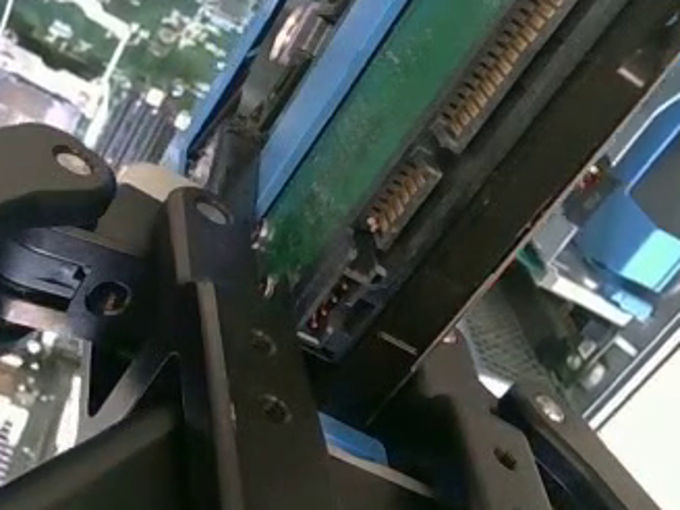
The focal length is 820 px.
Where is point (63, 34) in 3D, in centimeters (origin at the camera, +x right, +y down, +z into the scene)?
(-15.6, -12.5, 44.8)

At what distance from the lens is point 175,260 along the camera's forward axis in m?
0.100

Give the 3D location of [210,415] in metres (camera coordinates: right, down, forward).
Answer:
(-0.013, 0.016, 0.080)

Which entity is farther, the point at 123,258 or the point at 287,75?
the point at 287,75

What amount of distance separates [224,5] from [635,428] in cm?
46.1

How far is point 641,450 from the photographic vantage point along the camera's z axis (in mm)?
682

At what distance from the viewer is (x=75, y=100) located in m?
0.462

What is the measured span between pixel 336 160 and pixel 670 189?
353mm

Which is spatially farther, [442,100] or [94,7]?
[94,7]

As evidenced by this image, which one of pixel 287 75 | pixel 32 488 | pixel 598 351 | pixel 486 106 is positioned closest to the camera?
pixel 32 488

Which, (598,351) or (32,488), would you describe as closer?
(32,488)

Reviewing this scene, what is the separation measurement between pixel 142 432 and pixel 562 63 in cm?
6.4

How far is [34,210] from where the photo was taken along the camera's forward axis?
0.093 metres

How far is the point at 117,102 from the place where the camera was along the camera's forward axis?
1.538ft

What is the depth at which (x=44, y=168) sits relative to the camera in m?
0.099

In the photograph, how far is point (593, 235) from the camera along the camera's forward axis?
41.3 centimetres

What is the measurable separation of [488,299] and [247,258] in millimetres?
386

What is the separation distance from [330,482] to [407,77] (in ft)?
0.191

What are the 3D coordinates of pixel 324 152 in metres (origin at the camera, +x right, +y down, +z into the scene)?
(-0.003, -0.016, 0.125)

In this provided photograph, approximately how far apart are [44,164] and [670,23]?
0.077 metres

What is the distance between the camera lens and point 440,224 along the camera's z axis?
108 mm

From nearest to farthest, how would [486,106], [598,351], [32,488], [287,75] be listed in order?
[32,488]
[486,106]
[287,75]
[598,351]

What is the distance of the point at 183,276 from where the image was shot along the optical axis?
9.7cm
